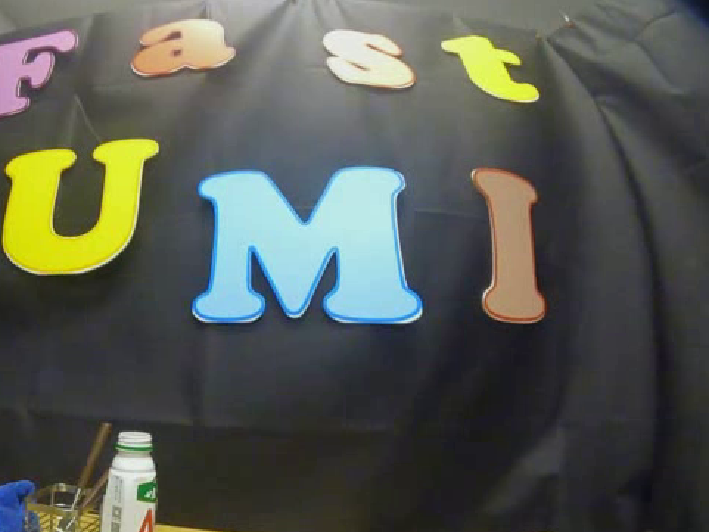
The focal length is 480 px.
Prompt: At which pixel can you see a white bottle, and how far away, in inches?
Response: column 128, row 509, 15.2 inches

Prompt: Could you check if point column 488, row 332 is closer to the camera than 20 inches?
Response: no

